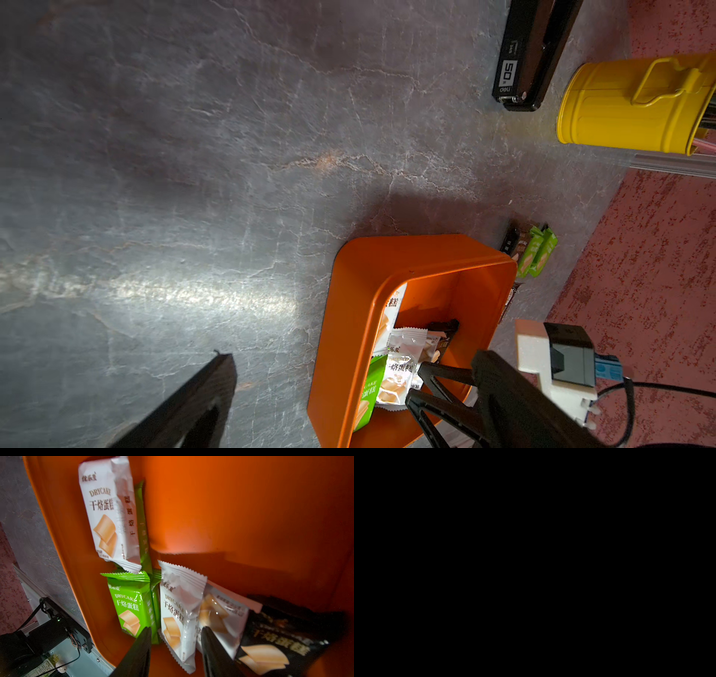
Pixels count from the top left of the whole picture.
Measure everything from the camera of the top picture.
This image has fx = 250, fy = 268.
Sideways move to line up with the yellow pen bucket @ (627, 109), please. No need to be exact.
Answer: That's 29 centimeters to the right.
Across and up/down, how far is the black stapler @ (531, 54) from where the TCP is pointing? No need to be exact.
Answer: 15 centimeters to the right and 11 centimeters up should do it.
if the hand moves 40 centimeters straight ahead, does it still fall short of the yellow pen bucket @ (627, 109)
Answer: no
